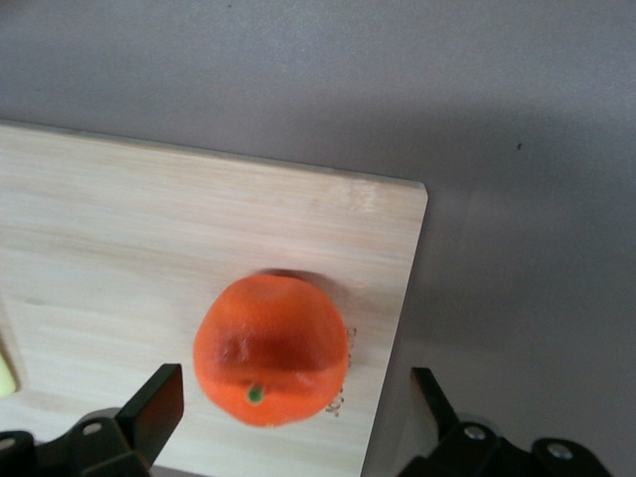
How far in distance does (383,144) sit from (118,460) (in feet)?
0.536

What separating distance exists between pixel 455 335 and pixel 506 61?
0.487ft

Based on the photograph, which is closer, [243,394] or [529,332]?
[243,394]

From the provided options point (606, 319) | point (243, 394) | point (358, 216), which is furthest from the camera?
point (606, 319)

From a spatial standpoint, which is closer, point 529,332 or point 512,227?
point 512,227

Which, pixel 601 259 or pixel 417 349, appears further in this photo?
pixel 417 349

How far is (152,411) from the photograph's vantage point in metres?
0.123

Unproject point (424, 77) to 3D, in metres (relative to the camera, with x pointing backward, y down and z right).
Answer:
(-0.178, -0.077, 0.048)

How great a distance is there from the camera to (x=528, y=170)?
188 millimetres

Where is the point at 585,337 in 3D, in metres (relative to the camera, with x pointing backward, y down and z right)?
(-0.219, 0.054, 0.152)

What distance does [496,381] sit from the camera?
0.781 ft

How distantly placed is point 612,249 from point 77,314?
31.1cm

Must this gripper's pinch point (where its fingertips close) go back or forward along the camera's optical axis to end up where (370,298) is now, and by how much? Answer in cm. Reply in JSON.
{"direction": "forward", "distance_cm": 4.7}

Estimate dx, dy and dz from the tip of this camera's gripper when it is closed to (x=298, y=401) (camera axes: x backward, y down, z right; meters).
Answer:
(-0.009, 0.010, 0.000)

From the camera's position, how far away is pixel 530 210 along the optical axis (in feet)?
0.642

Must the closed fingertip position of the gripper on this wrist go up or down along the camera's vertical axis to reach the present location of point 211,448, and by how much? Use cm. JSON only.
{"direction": "down", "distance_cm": 8.6}

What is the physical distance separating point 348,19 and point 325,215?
90 mm

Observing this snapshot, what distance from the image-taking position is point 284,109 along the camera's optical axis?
191mm

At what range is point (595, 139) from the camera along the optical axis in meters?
0.180

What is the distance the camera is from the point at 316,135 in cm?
19.4

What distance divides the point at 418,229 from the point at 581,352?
13.0 cm

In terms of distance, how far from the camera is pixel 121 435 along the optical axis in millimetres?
101

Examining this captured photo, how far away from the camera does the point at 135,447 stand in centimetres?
11.3

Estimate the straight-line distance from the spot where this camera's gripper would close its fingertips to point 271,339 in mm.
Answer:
23

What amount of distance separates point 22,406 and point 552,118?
38.7 centimetres

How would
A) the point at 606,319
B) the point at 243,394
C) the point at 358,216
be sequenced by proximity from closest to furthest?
the point at 243,394 < the point at 358,216 < the point at 606,319

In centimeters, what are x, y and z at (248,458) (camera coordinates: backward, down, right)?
(-27.4, 15.5, -5.2)
